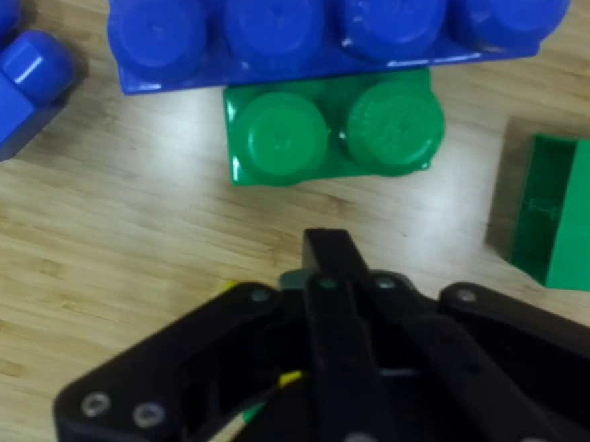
how big is the green brick at <353, 125> lengthwise
Answer:
Approx. 5.6cm.
Does the green brick at <353, 125> measure less than 5cm from side to side?
Answer:
Yes.
How far apart, point to point, are the green brick at <353, 125> and the blue brick at <276, 25>?
Answer:
Approx. 3.2cm.
